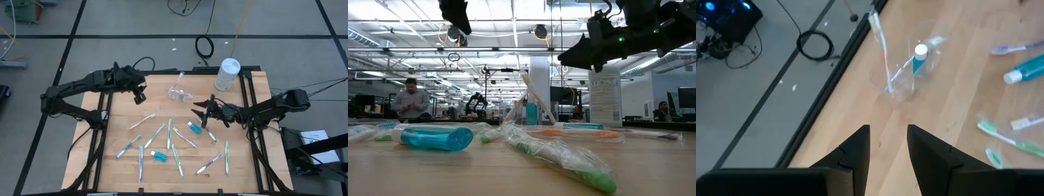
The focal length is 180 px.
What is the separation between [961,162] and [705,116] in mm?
2250

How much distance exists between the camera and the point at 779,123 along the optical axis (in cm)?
143.2

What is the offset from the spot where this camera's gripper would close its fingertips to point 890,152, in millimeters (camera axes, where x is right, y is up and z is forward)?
(29, -86, 243)

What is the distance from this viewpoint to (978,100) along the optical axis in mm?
351

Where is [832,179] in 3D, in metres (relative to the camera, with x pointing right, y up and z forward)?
(-0.009, -0.018, 0.039)

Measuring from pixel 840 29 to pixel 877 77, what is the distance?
1.41m

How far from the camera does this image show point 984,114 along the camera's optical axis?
33.9 centimetres

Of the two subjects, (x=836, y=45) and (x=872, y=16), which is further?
(x=836, y=45)

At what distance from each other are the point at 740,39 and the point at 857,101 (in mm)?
2165

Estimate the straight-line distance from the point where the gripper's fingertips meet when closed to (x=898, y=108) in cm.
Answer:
27.8

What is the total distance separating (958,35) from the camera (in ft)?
1.36

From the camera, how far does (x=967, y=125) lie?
339 millimetres

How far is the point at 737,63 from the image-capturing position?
5.963 ft

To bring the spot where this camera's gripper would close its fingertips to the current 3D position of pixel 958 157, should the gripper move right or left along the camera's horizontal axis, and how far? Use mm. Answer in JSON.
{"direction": "right", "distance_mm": 23}

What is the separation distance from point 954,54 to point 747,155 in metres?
1.64

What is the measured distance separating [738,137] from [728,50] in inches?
41.75

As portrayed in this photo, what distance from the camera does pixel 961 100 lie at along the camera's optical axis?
0.36 m

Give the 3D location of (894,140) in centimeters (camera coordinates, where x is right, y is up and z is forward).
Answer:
(4.8, -8.3, 36.0)

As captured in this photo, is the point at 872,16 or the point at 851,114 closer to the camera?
the point at 872,16

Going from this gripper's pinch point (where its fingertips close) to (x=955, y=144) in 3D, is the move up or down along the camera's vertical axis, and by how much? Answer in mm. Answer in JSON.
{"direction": "down", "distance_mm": 66}

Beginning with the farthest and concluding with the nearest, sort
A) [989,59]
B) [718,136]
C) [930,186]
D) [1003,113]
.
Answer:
[718,136] → [989,59] → [1003,113] → [930,186]

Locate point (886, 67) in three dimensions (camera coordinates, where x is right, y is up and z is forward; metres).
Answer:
(0.036, 0.079, 0.427)

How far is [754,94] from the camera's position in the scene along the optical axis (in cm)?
160.9

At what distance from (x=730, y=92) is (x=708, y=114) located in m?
0.27

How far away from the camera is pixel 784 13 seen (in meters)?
1.94

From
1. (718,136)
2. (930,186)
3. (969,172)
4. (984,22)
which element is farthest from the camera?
(718,136)
